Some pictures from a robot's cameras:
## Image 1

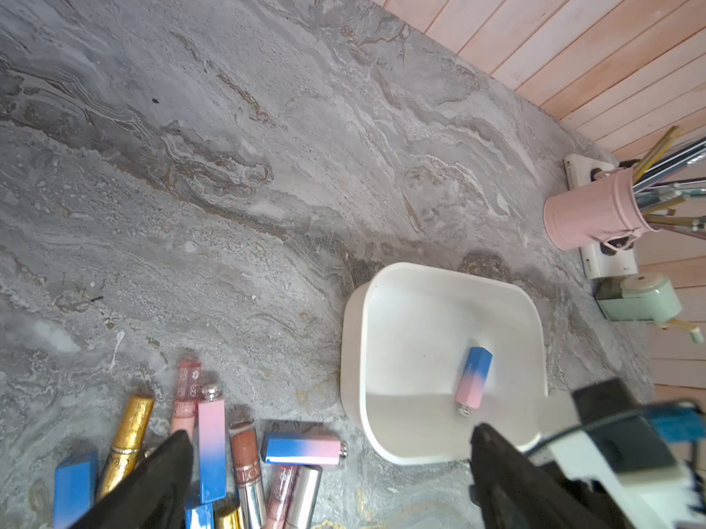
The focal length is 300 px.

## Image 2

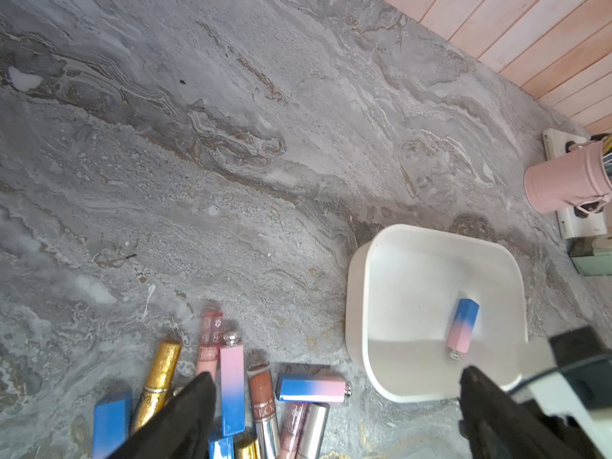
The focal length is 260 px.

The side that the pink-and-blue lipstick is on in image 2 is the right.
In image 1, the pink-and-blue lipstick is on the right.
